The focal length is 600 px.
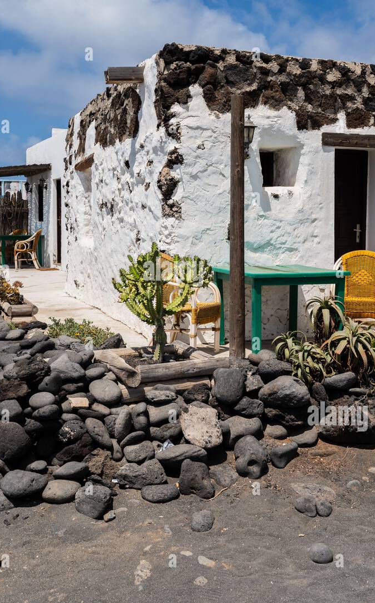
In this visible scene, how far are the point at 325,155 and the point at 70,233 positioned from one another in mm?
5566

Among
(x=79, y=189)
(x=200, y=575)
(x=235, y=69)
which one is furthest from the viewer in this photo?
(x=79, y=189)

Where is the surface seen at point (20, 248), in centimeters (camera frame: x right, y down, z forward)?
(-405, -130, 1455)

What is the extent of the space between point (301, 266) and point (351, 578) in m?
3.66

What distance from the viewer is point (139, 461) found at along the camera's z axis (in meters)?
4.50

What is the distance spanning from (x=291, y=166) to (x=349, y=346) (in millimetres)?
2588

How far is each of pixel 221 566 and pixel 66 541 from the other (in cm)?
97

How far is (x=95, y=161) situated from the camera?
9.05 m

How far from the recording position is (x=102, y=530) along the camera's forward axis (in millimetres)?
3843

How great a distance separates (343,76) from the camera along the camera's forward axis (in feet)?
22.1

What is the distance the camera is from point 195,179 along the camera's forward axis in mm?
6172

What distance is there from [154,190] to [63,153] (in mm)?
8023

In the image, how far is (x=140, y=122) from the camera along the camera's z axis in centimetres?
700

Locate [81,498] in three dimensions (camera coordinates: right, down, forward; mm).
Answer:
(-724, 1338, 4090)

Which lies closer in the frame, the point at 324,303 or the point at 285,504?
the point at 285,504

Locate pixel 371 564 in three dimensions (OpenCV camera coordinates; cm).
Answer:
(105, 151, 348)

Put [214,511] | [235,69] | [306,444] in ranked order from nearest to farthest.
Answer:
[214,511], [306,444], [235,69]

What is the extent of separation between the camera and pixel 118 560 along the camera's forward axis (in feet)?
11.5

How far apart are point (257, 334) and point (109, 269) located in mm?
3492

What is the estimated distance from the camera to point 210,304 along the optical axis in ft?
19.1

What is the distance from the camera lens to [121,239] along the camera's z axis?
7879 mm

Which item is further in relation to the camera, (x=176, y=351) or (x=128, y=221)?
(x=128, y=221)
